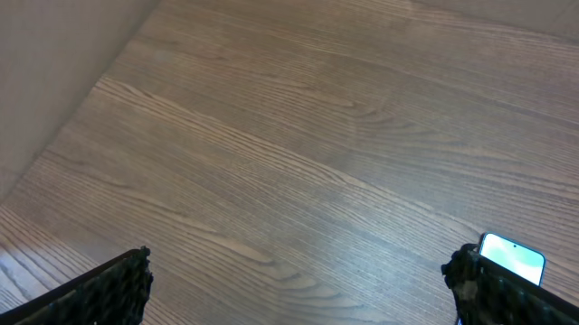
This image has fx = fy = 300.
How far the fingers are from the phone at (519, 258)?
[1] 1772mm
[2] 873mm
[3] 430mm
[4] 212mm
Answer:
3
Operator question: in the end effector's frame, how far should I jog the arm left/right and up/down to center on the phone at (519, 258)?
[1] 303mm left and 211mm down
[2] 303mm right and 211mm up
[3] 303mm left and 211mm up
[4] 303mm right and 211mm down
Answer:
4
